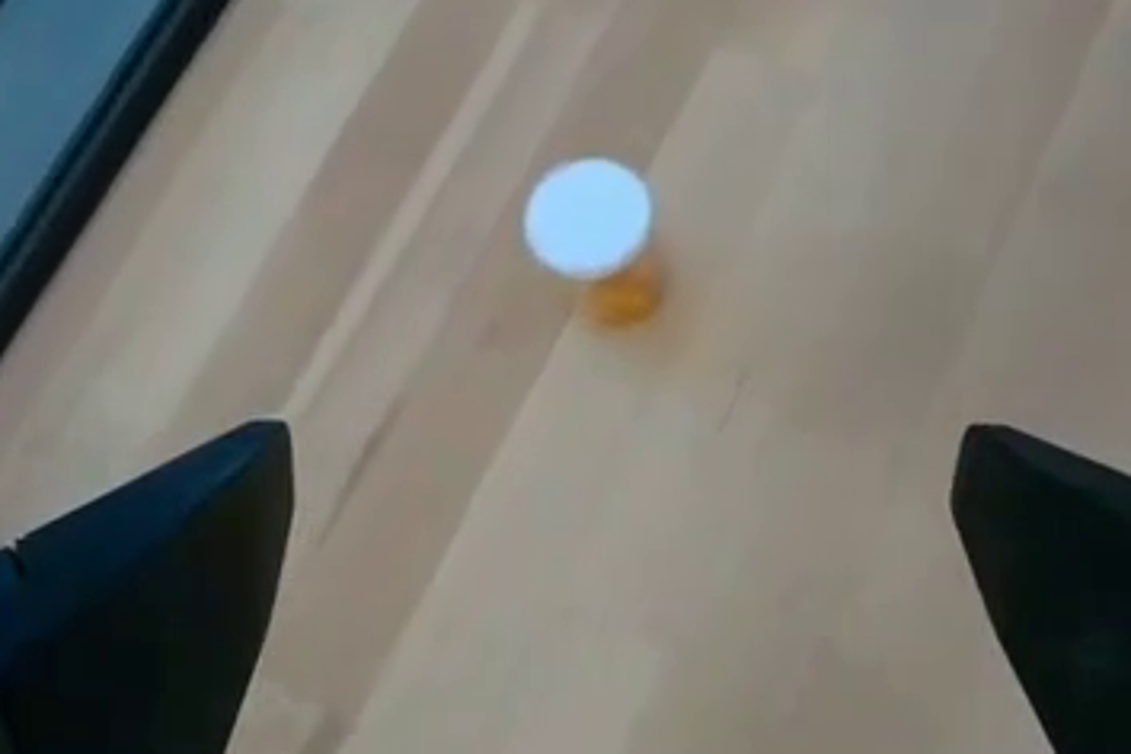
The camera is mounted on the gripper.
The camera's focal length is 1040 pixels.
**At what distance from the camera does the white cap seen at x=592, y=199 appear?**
Close to 36.7 centimeters.

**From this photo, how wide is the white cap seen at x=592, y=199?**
It measures about 4.4 centimeters.

